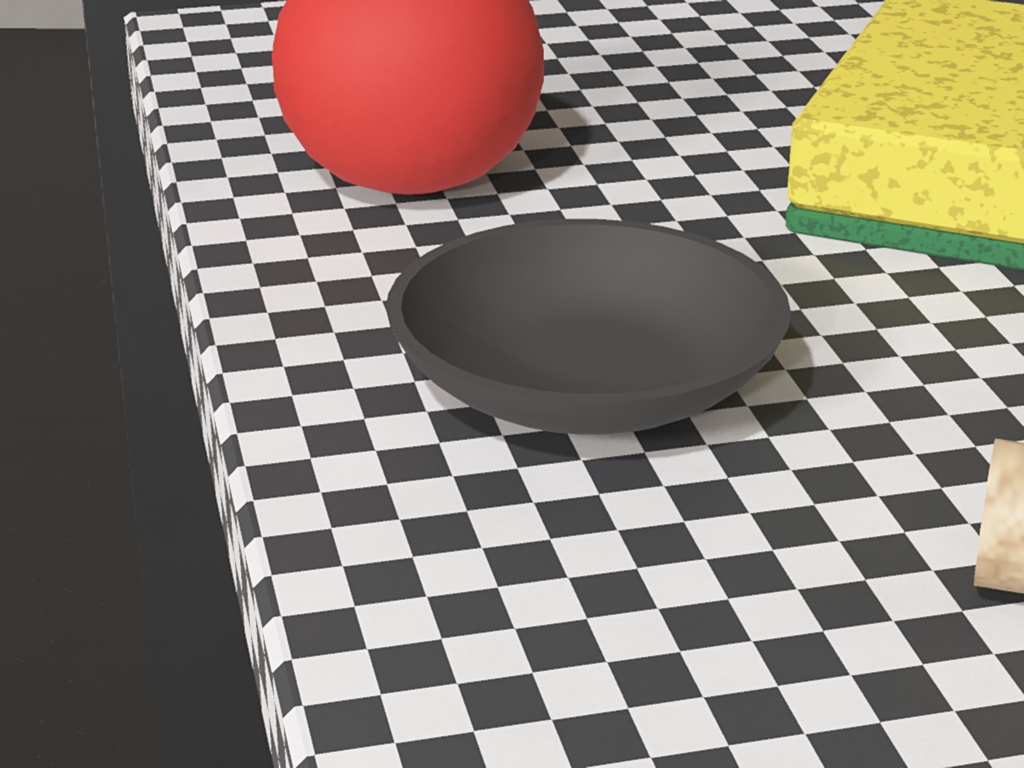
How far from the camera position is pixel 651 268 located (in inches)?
17.16

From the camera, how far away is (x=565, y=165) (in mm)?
512

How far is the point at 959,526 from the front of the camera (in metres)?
0.371

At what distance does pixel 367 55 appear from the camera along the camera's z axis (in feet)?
1.509

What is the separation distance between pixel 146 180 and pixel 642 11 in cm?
18.3

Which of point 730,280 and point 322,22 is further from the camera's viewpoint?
point 322,22

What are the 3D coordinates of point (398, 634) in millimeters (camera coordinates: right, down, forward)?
(-19, 41, 342)

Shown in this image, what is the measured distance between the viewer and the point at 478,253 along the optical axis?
0.433 metres

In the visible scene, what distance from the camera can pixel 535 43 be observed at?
48.0 centimetres

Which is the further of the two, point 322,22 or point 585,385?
point 322,22

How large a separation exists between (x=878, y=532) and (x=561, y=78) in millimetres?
230

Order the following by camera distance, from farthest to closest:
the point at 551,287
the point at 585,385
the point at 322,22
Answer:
the point at 322,22
the point at 551,287
the point at 585,385

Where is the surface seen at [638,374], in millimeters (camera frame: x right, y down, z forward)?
(25, -2, 411)

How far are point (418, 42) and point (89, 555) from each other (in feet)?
5.293

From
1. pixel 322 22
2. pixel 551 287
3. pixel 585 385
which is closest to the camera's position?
pixel 585 385

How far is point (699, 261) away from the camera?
43.1cm

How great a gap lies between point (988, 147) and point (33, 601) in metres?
1.606

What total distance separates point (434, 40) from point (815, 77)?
145 mm

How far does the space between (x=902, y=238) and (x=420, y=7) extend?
119 millimetres

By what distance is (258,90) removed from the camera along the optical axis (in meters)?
0.556

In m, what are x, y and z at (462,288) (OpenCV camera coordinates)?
(-0.010, -0.020, 0.428)

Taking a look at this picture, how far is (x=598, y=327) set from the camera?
1.406 ft

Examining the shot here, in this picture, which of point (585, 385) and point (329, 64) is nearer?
point (585, 385)
